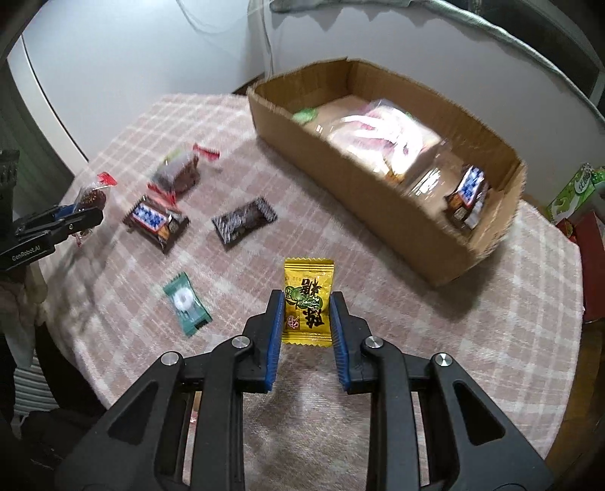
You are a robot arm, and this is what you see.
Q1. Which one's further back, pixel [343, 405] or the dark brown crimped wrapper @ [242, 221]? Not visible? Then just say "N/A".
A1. dark brown crimped wrapper @ [242, 221]

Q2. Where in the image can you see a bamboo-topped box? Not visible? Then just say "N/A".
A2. N/A

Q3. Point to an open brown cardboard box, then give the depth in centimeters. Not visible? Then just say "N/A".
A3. [378, 181], 13 cm

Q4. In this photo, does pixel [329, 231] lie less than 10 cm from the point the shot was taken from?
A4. no

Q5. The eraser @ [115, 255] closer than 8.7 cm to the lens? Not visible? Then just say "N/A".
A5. N/A

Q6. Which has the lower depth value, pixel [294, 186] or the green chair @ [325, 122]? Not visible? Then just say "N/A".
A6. N/A

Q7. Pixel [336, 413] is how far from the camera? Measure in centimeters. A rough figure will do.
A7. 12

